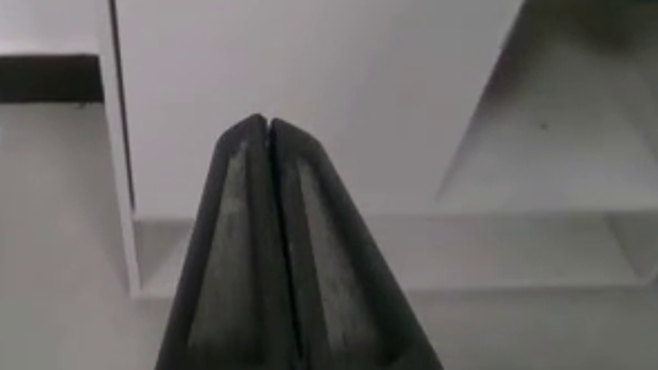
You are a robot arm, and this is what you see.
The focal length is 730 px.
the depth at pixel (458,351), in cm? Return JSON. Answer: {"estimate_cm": 54.7}
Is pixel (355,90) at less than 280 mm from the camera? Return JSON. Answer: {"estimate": false}
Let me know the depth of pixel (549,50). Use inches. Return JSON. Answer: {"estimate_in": 23.7}
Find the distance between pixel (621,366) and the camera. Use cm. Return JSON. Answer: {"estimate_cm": 56.6}
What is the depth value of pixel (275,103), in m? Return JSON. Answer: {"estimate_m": 0.398}
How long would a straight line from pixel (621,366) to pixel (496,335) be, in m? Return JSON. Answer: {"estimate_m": 0.091}
